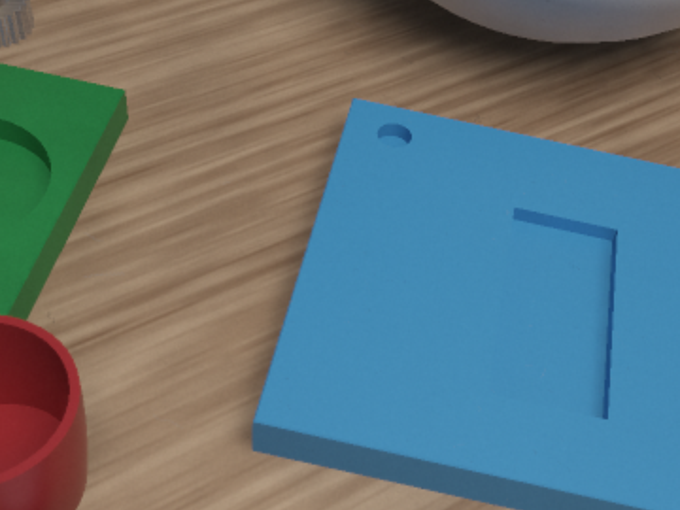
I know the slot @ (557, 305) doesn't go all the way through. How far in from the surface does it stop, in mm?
about 5 millimeters
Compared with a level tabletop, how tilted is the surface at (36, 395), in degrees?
about 84°
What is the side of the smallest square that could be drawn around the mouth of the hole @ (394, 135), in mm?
about 11 millimeters
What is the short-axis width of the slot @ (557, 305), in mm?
about 33 millimeters
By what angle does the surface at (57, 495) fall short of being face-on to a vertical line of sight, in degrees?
about 86°
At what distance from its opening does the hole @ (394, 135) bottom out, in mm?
about 5 millimeters
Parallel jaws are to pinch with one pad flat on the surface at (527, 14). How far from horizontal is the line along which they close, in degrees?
about 33°
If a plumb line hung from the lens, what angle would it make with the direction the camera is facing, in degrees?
about 41°
